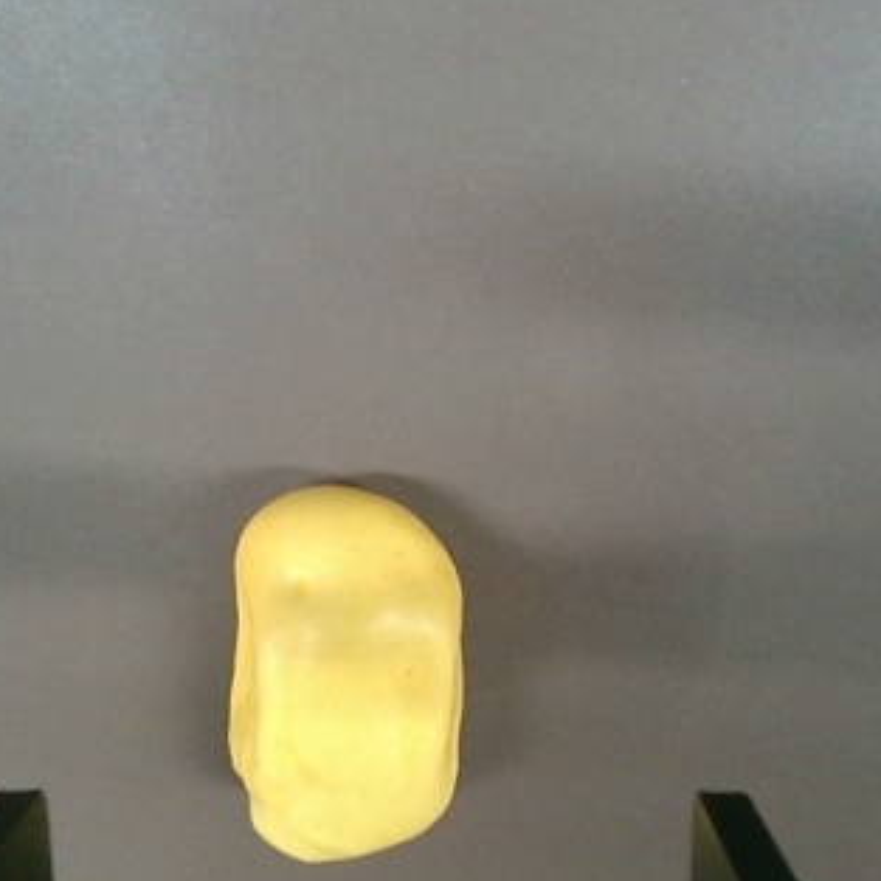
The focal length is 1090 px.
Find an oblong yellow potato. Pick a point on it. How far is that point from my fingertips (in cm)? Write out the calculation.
Where the fingertips would meet: at (373, 863), depth ≈ 16.4 cm
Oblong yellow potato: at (350, 662), depth ≈ 24.2 cm
Ahead = object depth - fingertip depth = 24.2 - 16.4 = 7.8 cm
Right of the fingertips ≈ -1.0 cm
Down from the fingertips ≈ -1.5 cm
Straight-line distance = √(ahead² + right² + down²) = √(7.8² + (-1.0)² + (-1.5)²) = 8.0 cm
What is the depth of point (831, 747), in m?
0.292
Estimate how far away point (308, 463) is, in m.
0.270
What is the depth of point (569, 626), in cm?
28.2
